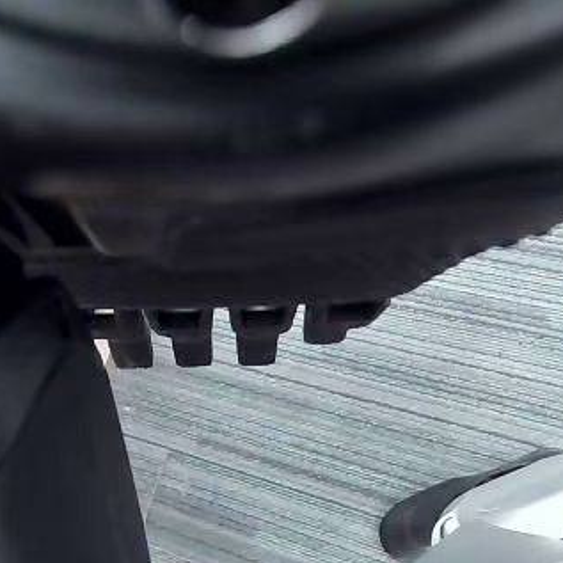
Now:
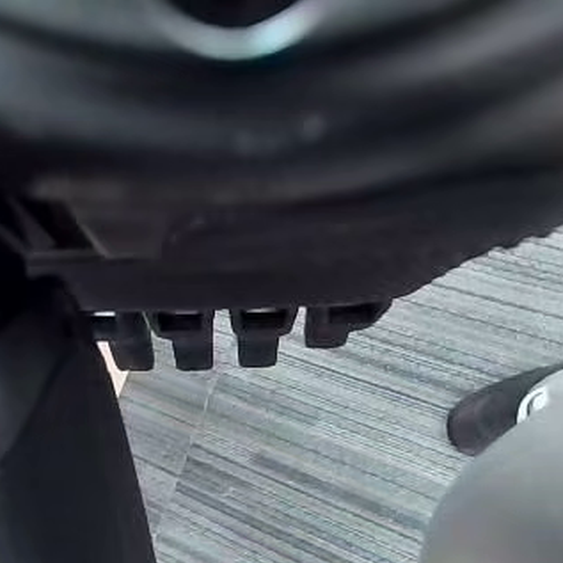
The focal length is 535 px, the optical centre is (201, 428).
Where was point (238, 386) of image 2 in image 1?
[177, 497]
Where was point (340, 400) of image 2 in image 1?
[277, 510]
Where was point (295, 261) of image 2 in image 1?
on the gripper
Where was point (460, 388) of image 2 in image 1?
[388, 496]
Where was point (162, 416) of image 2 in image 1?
hidden
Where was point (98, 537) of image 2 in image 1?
on the gripper
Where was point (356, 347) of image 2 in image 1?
[288, 457]
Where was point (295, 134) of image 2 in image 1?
on the gripper
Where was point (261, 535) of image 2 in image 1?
out of view
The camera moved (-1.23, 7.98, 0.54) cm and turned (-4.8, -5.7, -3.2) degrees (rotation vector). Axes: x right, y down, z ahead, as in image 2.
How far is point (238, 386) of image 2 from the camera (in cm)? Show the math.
Same point in image 1: (177, 497)
Lens distortion: small
Without the rotation = (177, 497) rotated by (4.8, 5.7, 3.2) degrees = (228, 452)
Disparity in y = 452 - 386 = 66 px
Pixels from centre = 452 - 428 = 24 px
Depth = (focal length * move down - pixels from centre * move ahead) / disparity = (535 * 7.98 - 24 * 0.54) / 66 = (4269.3 - 12.96) / 66 = 4256.34 / 66 = 64.5 cm
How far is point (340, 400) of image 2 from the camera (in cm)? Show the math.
Same point in image 1: (277, 510)
Lens distortion: small
Without the rotation = (277, 510) rotated by (4.8, 5.7, 3.2) degrees = (328, 471)
Disparity in y = 471 - 400 = 71 px
Pixels from centre = 471 - 428 = 43 px
Depth = (focal length * move down - pixels from centre * move ahead) / disparity = (535 * 7.98 - 43 * 0.54) / 71 = (4269.3 - 23.22) / 71 = 4246.08 / 71 = 59.8 cm
